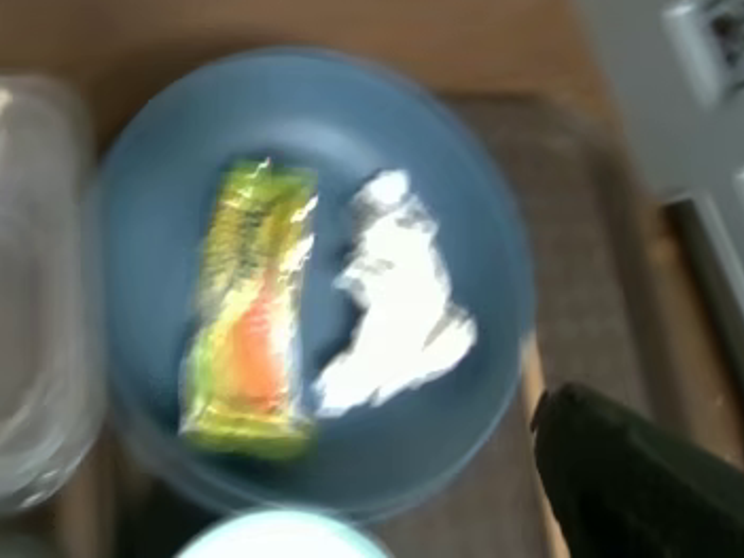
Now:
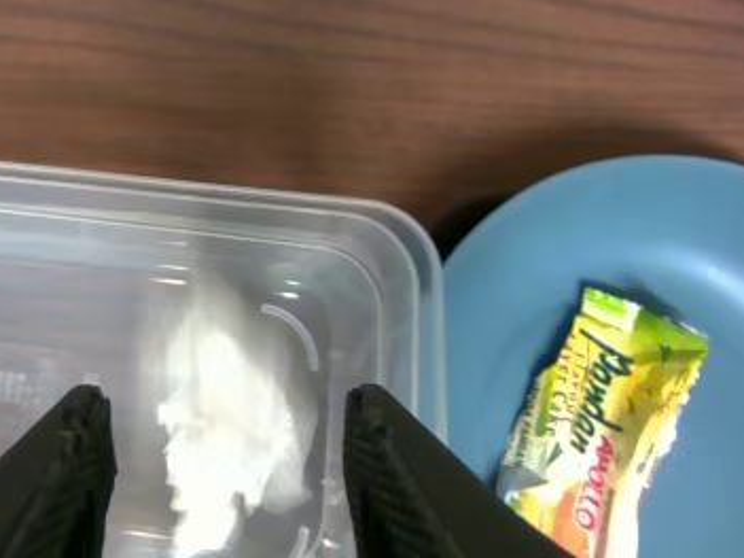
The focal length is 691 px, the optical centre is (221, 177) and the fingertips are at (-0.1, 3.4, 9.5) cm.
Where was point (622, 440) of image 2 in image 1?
[274, 262]
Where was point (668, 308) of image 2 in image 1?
[289, 159]
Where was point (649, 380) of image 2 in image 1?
[284, 214]
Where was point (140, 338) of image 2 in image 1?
out of view
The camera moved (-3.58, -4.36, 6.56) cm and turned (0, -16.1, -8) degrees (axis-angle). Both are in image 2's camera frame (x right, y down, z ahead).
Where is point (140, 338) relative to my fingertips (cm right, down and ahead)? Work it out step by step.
In image 1: out of view, so can't triangulate
Estimated depth ≈ 26.5 cm
Right of the camera = (x - centre x) × depth / focal length = (140 - 221) × 26.5 / 691 = -3.1 cm
Down from the camera = (y - centre y) × depth / focal length = (338 - 177) × 26.5 / 691 = 6.2 cm
From the fingertips = (right, down, depth) - fingertips = (-3.1, 6.2, 26.5) - (-0.1, 3.4, 9.5) = (-3.0, 2.8, 17.0) cm
Would closing now pinch that exact spot? no
